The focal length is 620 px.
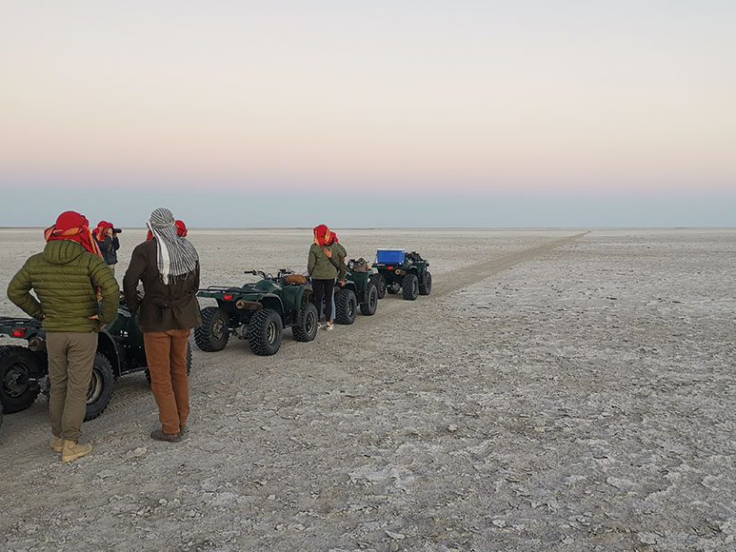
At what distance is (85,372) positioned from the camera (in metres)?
4.71

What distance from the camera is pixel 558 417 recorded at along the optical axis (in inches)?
228

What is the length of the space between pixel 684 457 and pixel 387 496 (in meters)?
2.42

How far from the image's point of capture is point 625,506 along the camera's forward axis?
4.03m

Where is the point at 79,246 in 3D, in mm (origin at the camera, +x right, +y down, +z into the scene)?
(-2146, -223, 4581)

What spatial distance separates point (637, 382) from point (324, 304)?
196 inches

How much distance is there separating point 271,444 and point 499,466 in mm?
1816

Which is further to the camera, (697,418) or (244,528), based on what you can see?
(697,418)

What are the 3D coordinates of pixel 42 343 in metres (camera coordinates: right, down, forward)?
(-2.75, 0.57, 5.21)

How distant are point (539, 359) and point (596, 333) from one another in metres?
2.41

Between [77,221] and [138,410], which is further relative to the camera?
[138,410]

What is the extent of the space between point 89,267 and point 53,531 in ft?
6.09

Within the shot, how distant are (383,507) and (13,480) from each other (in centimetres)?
259

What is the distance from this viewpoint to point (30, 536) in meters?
3.57

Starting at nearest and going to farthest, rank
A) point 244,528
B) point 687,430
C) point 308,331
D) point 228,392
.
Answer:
point 244,528 < point 687,430 < point 228,392 < point 308,331

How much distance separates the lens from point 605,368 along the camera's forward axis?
25.3 feet

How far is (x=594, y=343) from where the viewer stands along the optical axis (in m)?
9.30

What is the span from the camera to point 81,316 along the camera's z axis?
15.2 ft

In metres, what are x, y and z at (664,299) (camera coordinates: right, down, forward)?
(6.86, 0.54, 14.46)

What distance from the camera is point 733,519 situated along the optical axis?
3.87 m

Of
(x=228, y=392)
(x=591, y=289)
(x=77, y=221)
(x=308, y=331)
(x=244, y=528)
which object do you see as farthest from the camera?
(x=591, y=289)

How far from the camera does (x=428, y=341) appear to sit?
9.47 m
